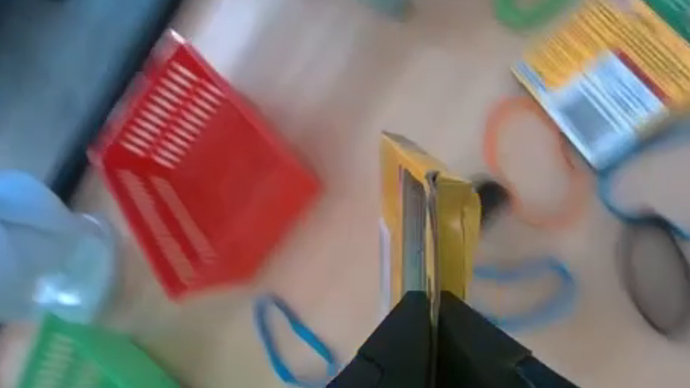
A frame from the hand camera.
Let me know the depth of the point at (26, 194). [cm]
The camera is 38.3 cm from the point at (26, 194).
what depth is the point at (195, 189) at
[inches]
Maybe 15.3 in.
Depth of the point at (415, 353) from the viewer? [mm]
73 mm or so.
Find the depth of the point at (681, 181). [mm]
It's roughly 213 mm from the lens.
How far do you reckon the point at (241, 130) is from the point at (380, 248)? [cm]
It's about 15.2 cm.
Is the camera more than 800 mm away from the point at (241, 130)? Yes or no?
no
